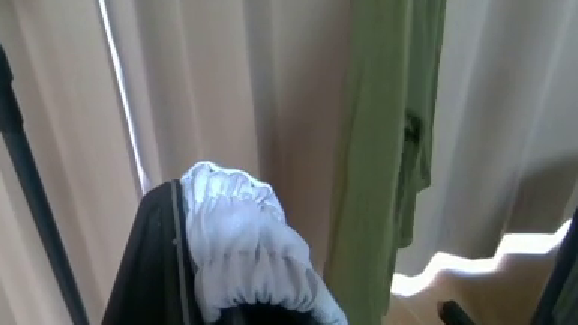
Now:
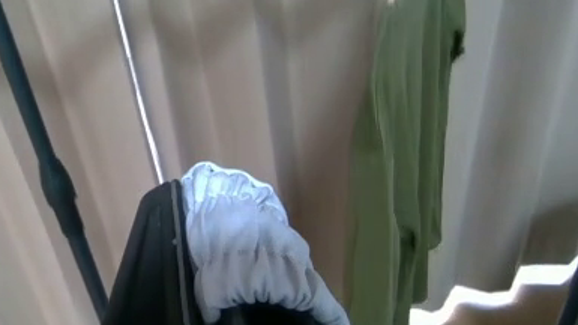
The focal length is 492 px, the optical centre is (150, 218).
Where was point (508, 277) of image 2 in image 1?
[492, 244]
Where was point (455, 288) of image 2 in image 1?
[437, 254]
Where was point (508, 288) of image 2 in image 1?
[491, 255]
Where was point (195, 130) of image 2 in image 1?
[165, 50]
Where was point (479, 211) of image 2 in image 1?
[467, 165]
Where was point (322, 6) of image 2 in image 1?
out of view
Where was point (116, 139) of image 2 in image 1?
[76, 56]
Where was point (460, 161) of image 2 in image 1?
[450, 107]
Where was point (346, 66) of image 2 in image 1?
out of view
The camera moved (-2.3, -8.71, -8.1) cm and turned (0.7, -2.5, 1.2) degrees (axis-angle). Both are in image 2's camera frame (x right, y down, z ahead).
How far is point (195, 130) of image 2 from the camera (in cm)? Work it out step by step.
In image 1: (165, 50)
Lens distortion: small
Without the rotation = (165, 50) rotated by (-0.7, 2.5, -1.2) degrees = (183, 56)
Parallax in y = 56 - 130 = -74 px
Pixels from centre = 56 - 218 = -162 px
Depth = (focal length * move down - pixels from centre * move ahead) / parallax = (492 * (-8.71) - (-162) * (-8.1)) / (-74) = (-4285.32 - 1312.2) / (-74) = -5597.52 / (-74) = 75.6 cm
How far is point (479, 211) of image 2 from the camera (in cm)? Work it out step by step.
In image 1: (467, 165)
Lens distortion: small
Without the rotation = (467, 165) rotated by (-0.7, 2.5, -1.2) degrees = (497, 163)
Parallax in y = 163 - 211 = -48 px
Pixels from centre = 163 - 218 = -55 px
Depth = (focal length * move down - pixels from centre * move ahead) / parallax = (492 * (-8.71) - (-55) * (-8.1)) / (-48) = (-4285.32 - 445.5) / (-48) = -4730.82 / (-48) = 98.6 cm
